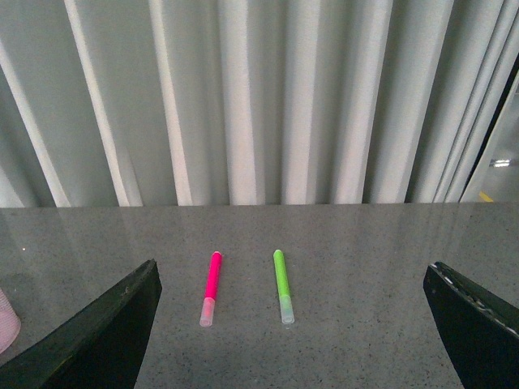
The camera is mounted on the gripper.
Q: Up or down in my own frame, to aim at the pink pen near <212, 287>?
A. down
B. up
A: A
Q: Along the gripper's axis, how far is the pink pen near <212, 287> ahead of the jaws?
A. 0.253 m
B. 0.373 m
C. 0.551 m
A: A
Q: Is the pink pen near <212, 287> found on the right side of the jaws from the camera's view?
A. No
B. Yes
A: A
